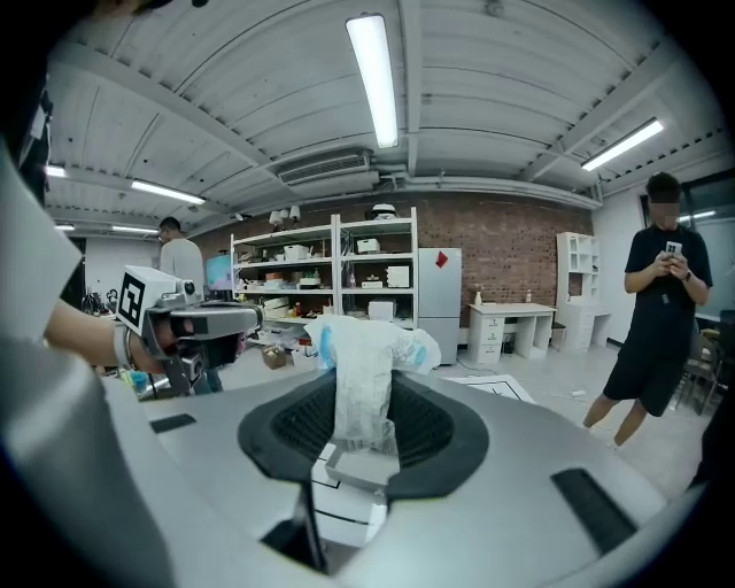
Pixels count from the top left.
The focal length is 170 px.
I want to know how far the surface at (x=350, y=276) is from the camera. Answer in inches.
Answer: 92.0 inches
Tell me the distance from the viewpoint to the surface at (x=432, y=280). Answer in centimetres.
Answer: 201.7 centimetres
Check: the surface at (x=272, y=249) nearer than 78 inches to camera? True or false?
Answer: False
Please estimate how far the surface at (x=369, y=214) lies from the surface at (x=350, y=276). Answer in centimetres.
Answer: 84.5 centimetres
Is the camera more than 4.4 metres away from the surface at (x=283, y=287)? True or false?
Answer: False
